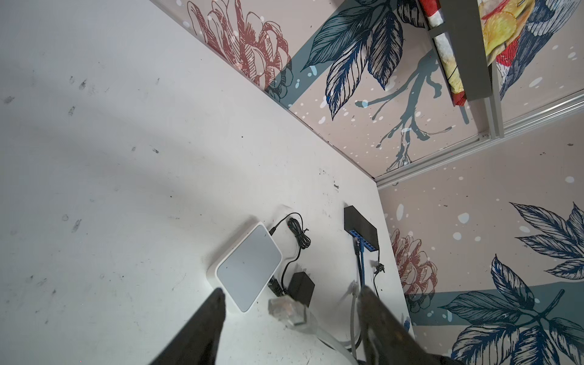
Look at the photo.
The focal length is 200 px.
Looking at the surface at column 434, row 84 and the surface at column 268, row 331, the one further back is the surface at column 434, row 84.
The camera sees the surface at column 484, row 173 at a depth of 68.6 cm.
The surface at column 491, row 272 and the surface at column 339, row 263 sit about 49.9 cm from each other.
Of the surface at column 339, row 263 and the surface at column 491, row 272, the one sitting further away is the surface at column 491, row 272.
